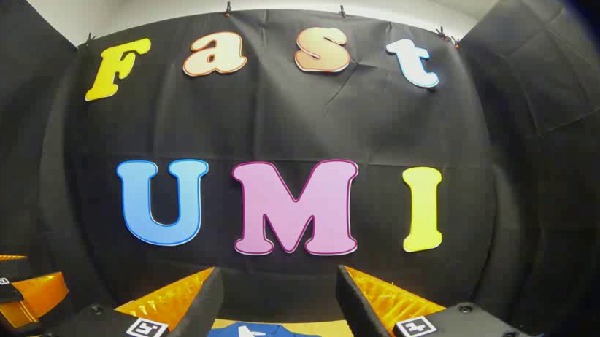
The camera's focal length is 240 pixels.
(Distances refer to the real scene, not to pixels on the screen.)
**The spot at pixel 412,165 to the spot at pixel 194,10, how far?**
My estimate is 124.8 centimetres.

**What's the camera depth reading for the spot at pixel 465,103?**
The depth is 78.8 centimetres.

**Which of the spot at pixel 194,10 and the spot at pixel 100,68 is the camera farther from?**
I think the spot at pixel 194,10.

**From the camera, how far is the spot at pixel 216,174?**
Around 68.6 centimetres.

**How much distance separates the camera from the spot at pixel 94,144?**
I'd estimate 61.2 centimetres.

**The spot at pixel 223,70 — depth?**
The camera is 73.7 centimetres from the spot at pixel 223,70.

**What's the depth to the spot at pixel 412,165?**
About 71.5 centimetres.

